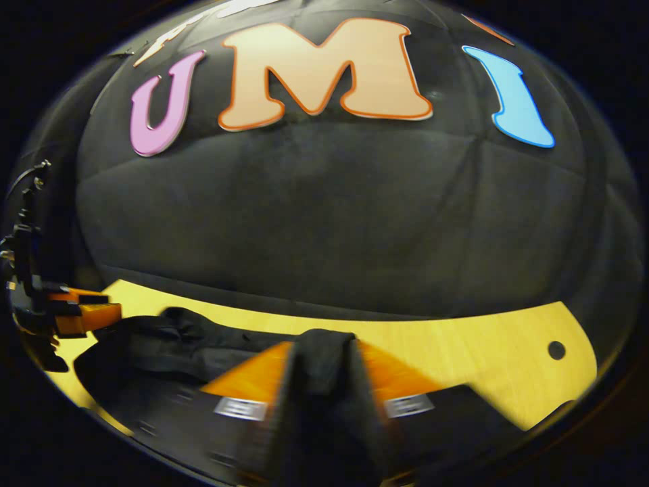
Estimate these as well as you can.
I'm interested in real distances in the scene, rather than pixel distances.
d(point (200, 306), point (497, 215)) = 0.605m
point (384, 268) distance from viewpoint = 0.418m
point (309, 274) to point (384, 268) dist = 0.150m
point (497, 215) vs point (197, 197) nearer = point (497, 215)
point (205, 247)/point (200, 306) closer to camera = point (200, 306)
